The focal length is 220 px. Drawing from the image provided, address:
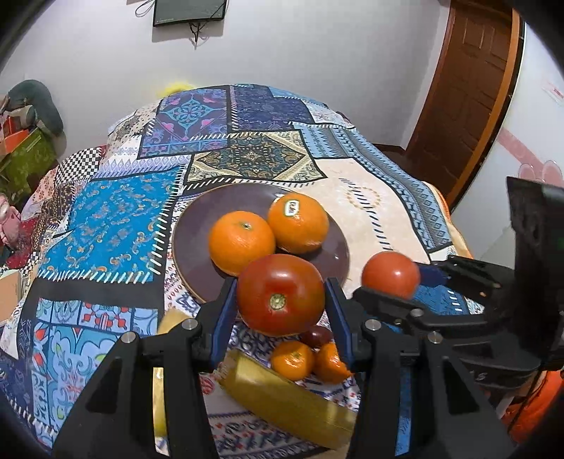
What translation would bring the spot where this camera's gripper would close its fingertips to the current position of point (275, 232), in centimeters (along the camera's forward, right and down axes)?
(8.8, -0.8, -3.0)

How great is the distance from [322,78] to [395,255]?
1572 millimetres

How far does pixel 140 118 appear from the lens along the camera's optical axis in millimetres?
445

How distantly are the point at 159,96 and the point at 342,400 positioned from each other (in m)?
1.501

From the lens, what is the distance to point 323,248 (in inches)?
10.01

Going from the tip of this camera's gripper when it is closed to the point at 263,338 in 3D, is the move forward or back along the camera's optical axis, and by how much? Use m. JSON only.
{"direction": "forward", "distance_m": 0.041}

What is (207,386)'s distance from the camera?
5.01 inches

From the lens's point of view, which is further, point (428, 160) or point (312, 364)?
point (428, 160)

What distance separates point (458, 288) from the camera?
128 mm

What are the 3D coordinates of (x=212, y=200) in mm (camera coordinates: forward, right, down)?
(262, -90, -35)

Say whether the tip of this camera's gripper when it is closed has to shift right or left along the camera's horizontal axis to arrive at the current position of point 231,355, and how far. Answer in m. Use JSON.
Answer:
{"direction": "left", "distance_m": 0.037}

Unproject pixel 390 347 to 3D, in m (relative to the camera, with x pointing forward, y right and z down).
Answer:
(0.061, 0.038, 0.042)

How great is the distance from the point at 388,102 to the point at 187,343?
2.151m

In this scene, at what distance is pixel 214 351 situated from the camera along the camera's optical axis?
0.067 meters

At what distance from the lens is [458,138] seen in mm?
1298

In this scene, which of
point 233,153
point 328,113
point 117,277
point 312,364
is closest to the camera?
point 312,364

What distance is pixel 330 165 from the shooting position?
416mm

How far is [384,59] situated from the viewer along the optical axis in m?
1.206

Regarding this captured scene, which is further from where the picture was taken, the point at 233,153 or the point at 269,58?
the point at 269,58

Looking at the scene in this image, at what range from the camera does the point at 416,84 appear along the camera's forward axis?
4.727 ft

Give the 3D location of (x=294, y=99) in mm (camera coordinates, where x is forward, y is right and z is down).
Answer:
(565, 33, -381)

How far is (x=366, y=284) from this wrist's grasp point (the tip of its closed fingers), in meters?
0.060

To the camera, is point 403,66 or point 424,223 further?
point 403,66

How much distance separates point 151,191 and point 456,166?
2104 millimetres

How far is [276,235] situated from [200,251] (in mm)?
82

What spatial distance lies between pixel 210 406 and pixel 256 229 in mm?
160

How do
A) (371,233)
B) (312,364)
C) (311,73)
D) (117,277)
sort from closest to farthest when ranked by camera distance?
(312,364), (117,277), (371,233), (311,73)
